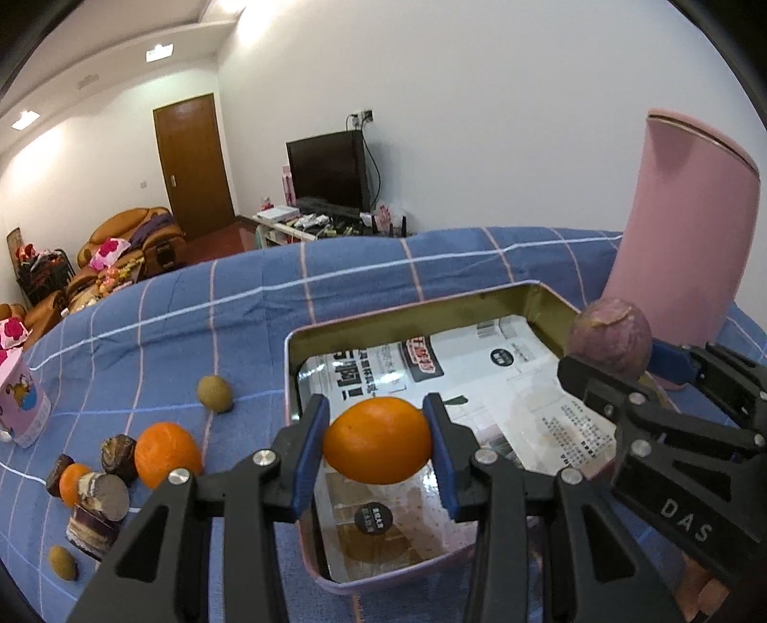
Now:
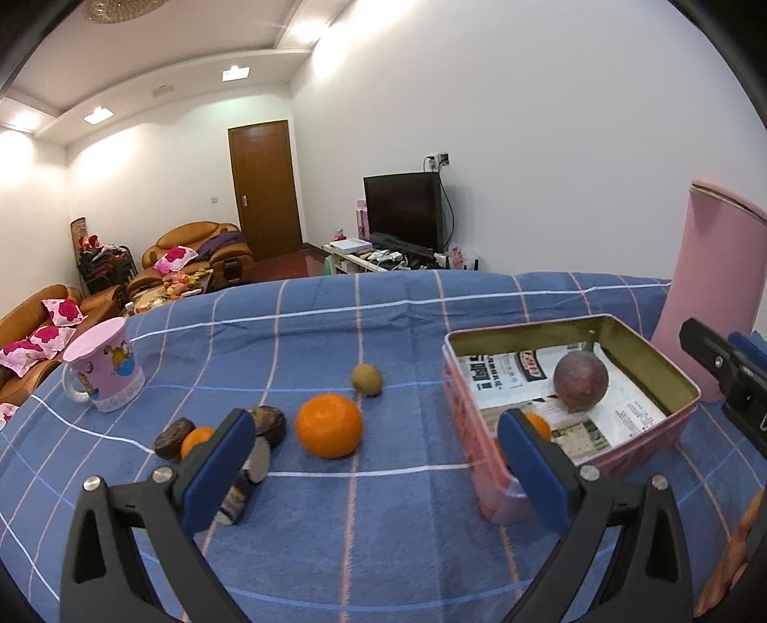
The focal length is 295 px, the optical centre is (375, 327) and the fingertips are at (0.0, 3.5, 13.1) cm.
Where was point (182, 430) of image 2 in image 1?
[60, 469]
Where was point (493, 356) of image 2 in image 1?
[367, 350]
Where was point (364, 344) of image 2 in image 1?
[219, 346]
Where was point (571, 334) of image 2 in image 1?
[482, 309]
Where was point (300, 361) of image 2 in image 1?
[162, 373]
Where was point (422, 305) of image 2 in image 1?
[281, 290]
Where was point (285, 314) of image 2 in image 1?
[146, 320]
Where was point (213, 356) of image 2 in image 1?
[96, 374]
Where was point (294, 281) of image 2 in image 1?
[161, 278]
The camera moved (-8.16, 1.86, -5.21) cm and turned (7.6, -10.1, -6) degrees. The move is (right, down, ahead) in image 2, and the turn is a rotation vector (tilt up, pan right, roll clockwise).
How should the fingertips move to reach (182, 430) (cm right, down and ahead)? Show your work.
In image 1: (60, 469)
Lens distortion: too large to triangulate
Depth ~ 18.1 cm
Right of the camera ~ -14.8 cm
Down from the camera ~ 7.9 cm
From the fingertips = (right, down, depth) - fingertips = (-14.8, 7.9, 18.1) - (0.0, 3.5, 13.1) = (-14.8, 4.4, 5.0) cm
Between the fingers? no
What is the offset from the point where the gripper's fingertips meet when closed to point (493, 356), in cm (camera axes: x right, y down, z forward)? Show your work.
In image 1: (367, 350)
Lens distortion: too large to triangulate
Depth ~ 25.8 cm
Right of the camera ~ 11.1 cm
Down from the camera ~ 2.7 cm
From the fingertips = (right, down, depth) - fingertips = (11.1, 2.7, 25.8) - (0.0, 3.5, 13.1) = (11.1, -0.8, 12.7) cm
Between the fingers? no
